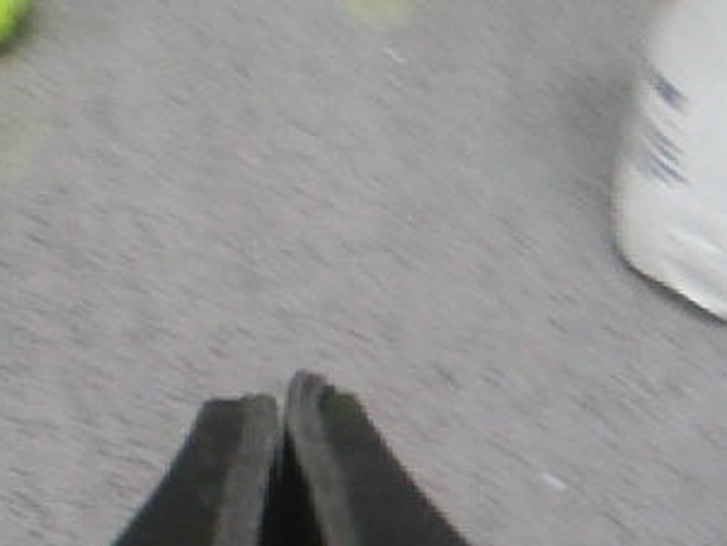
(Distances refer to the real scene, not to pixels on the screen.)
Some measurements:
the spot at pixel (434, 530) to the spot at pixel (548, 183) straight line:
34 centimetres
the spot at pixel (54, 35) to the spot at pixel (434, 168) straight line:
18 centimetres
the spot at pixel (301, 294) to the spot at pixel (369, 357) straight line:
3 centimetres
estimated depth of the spot at pixel (434, 530):
9 centimetres
the spot at pixel (410, 151) z distance from camera:
44 centimetres
depth order the spot at pixel (548, 183) vs the spot at pixel (369, 357) - farther:
The spot at pixel (548, 183)
the spot at pixel (301, 294) camera distance:
38 centimetres
